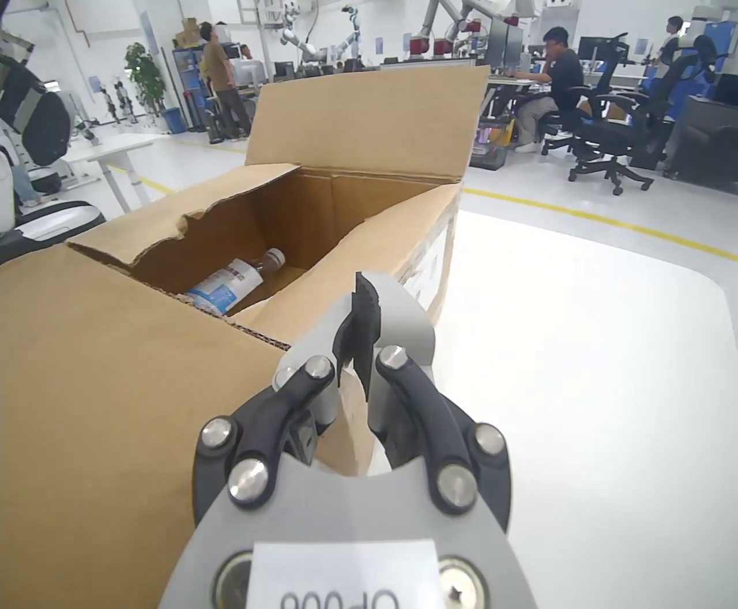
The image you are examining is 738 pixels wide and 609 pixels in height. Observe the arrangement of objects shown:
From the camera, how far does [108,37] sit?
13.799 ft

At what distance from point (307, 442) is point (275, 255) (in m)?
0.342

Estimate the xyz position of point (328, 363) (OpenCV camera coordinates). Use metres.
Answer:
(-0.009, 0.021, 0.086)

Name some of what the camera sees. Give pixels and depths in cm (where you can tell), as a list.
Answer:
- box [116, 375]: 12.6 cm
- bottle [232, 285]

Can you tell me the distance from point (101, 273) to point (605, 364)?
456 millimetres

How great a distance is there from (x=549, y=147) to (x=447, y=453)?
3.663m

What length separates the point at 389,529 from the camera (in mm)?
52

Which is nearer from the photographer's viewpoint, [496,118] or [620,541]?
[620,541]

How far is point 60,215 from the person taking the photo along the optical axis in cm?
177.5

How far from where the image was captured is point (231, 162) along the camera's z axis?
3627 millimetres

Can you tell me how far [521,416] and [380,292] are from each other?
0.763ft

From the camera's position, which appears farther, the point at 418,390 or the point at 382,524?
the point at 418,390

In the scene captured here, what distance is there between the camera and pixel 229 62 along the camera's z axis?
13.173 feet

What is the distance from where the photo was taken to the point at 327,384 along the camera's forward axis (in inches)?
3.21

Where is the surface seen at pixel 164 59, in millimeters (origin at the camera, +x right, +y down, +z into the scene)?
(-3207, -3999, 4382)

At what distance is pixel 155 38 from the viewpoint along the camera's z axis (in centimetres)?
421.2

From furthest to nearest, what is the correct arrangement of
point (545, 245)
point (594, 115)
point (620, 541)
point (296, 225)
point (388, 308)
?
1. point (594, 115)
2. point (545, 245)
3. point (296, 225)
4. point (620, 541)
5. point (388, 308)

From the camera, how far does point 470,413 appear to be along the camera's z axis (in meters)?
0.256
